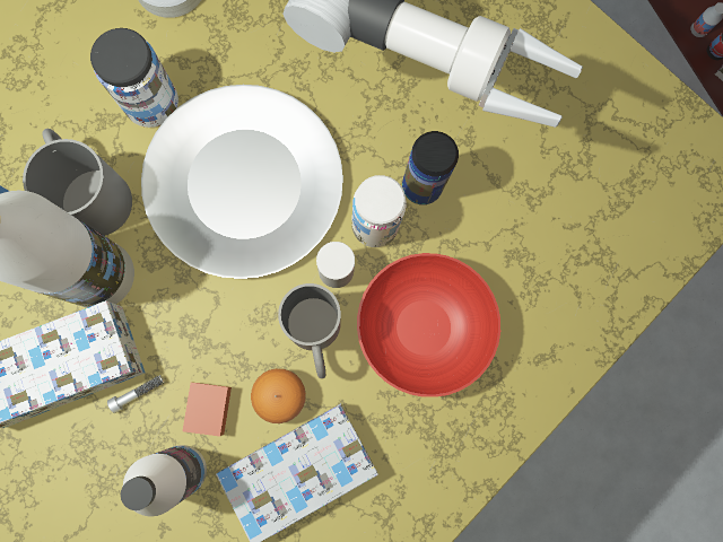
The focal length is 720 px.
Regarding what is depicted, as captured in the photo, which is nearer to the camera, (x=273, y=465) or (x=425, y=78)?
(x=273, y=465)

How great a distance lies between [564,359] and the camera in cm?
89.8

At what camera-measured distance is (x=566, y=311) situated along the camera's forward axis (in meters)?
0.908

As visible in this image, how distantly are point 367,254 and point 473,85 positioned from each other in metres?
0.280

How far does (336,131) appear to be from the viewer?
3.075 feet

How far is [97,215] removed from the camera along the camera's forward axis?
0.833 meters

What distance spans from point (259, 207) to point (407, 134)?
21.5cm

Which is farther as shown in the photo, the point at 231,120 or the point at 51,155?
the point at 231,120

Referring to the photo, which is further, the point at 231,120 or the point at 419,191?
the point at 231,120

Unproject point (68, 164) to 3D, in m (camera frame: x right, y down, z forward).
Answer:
(-0.356, -0.130, 0.871)

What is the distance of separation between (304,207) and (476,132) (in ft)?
0.810

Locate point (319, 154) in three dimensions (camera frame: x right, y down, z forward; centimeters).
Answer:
(-5.4, -15.0, 91.7)

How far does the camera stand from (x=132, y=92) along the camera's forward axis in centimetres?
81.8

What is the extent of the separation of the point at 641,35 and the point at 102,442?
1708 mm

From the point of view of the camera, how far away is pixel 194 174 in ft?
3.014

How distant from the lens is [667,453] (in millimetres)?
1740

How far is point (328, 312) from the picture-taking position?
895 mm

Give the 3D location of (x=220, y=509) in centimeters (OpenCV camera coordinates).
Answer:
(-16.8, 28.6, 85.8)

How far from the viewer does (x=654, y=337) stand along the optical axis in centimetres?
178.5

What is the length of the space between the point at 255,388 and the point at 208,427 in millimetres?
75

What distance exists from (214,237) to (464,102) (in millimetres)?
373
